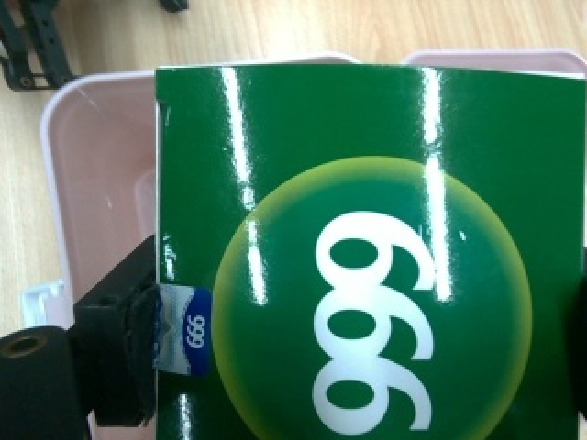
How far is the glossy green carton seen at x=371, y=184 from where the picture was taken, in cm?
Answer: 7.1 cm
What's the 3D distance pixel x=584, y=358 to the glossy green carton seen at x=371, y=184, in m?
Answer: 0.051 m
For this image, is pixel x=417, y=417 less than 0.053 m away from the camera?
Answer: No
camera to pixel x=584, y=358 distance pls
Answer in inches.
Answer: 2.8 in
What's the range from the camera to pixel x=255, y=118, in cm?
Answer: 7.1 cm
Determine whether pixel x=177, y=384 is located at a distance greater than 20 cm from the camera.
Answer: No
